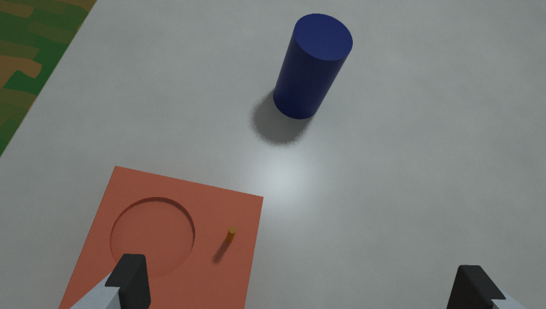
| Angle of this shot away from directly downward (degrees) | 28° |
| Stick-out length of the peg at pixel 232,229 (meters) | 0.024 m |
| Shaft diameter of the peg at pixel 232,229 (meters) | 0.004 m |
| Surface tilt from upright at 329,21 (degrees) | 90° |
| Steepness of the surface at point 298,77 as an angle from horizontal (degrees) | 90° |
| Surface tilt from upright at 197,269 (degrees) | 90° |
